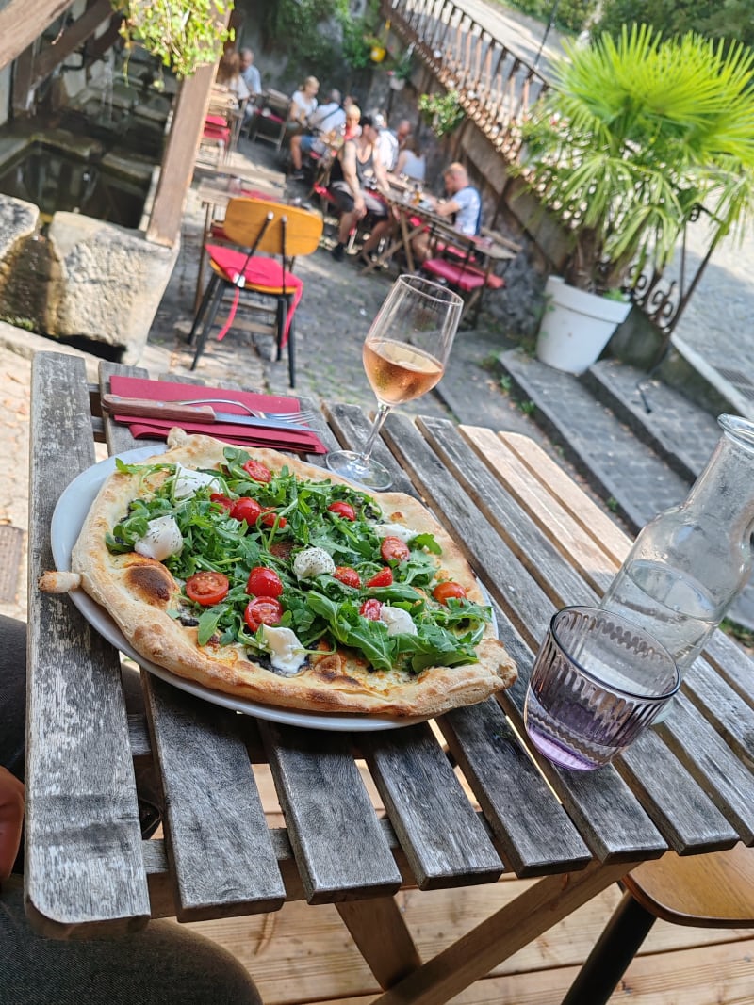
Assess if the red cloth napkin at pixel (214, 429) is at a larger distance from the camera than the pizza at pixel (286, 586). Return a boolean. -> True
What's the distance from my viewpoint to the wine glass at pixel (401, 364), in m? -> About 1.104 meters.
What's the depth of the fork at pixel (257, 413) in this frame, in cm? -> About 116.8 centimeters.
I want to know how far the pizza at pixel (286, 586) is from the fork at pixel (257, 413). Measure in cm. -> About 30.4 centimeters.
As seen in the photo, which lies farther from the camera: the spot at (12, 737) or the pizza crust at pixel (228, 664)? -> The spot at (12, 737).
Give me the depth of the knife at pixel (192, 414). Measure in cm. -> About 109.5 centimeters.
